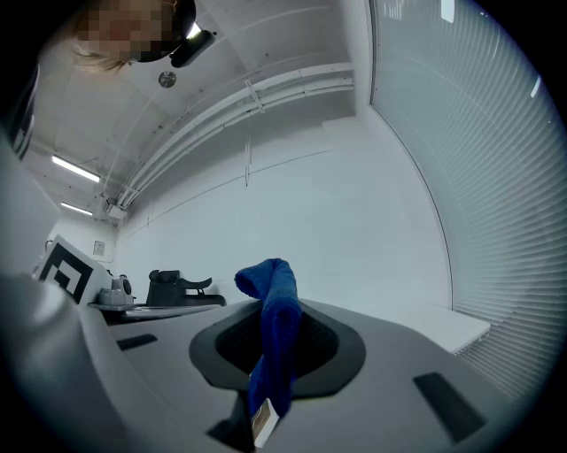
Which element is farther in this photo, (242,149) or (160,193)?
(160,193)

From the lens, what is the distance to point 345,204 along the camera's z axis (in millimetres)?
956

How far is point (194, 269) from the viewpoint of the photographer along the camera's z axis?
1261 millimetres

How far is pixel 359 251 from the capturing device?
2.783 ft

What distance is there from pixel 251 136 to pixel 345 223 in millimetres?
1568

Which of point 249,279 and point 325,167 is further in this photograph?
point 325,167

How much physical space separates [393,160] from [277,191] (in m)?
1.01

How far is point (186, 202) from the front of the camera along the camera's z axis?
5.192ft

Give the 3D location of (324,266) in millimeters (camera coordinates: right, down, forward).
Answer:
(303, 257, 902)

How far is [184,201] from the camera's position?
63.04 inches

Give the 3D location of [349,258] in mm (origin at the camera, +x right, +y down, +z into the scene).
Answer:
(470, 197, 860)

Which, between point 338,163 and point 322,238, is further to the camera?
point 338,163

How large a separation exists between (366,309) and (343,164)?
115.6cm

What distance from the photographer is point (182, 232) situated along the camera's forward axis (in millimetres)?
1461

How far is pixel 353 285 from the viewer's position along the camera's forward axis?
0.81 m

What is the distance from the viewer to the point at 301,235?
100.6 cm

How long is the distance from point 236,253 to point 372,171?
1.38 meters

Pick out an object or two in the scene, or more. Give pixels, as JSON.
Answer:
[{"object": "small label", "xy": [263, 423]}, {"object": "blue cloth", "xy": [275, 336]}]
